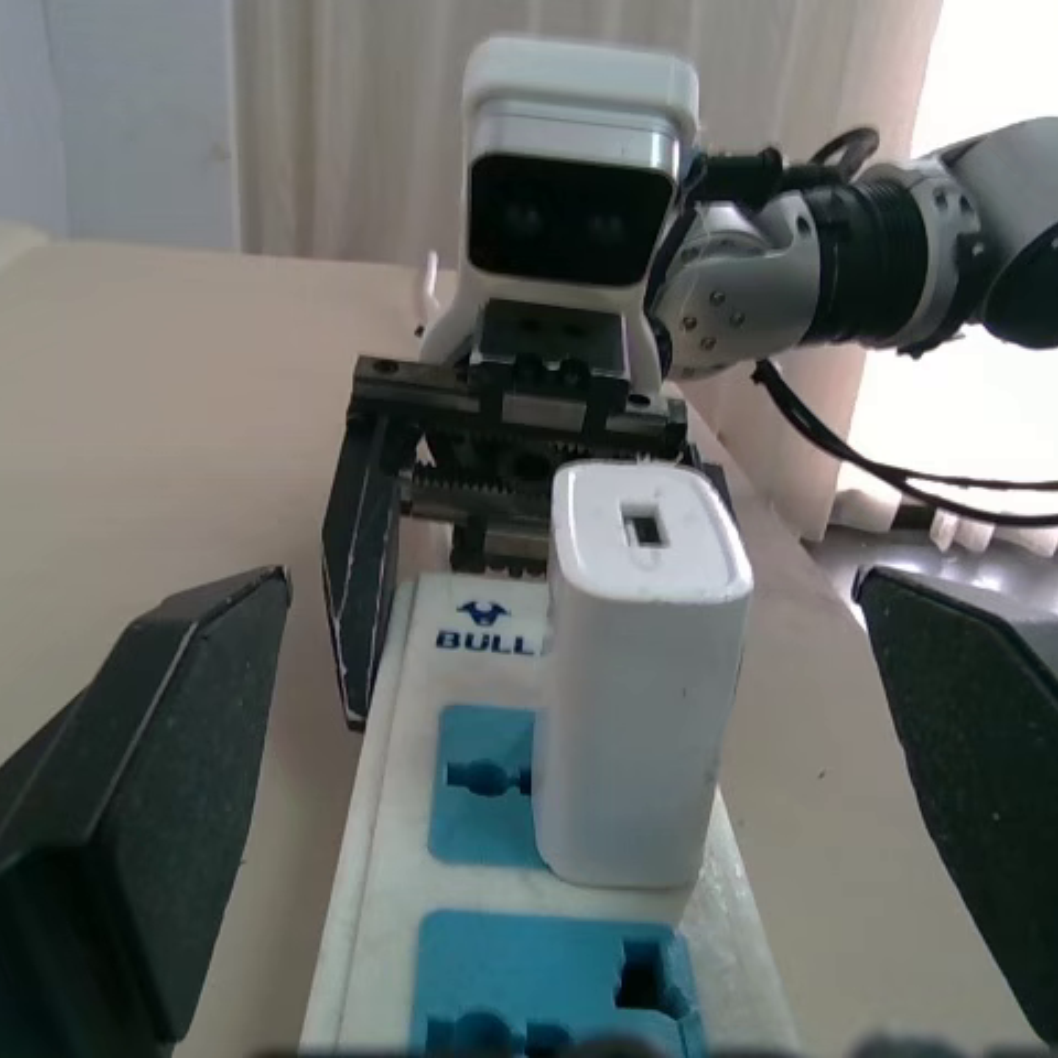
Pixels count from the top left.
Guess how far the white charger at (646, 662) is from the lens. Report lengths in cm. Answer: 10.7 centimetres
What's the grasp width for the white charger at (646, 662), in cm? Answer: 2.4 centimetres
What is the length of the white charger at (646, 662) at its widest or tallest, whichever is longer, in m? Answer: 0.061 metres
